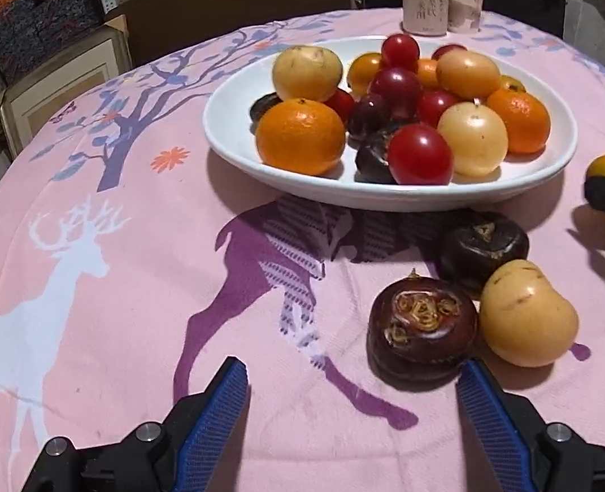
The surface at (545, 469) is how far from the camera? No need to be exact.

52 mm

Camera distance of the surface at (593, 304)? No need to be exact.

119 mm

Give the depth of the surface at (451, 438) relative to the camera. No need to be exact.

100 mm

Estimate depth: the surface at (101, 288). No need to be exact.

175 mm

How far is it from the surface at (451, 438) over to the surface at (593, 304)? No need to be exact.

96 mm

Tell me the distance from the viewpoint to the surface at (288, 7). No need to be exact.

1063 mm

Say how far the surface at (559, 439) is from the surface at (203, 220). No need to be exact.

195 mm

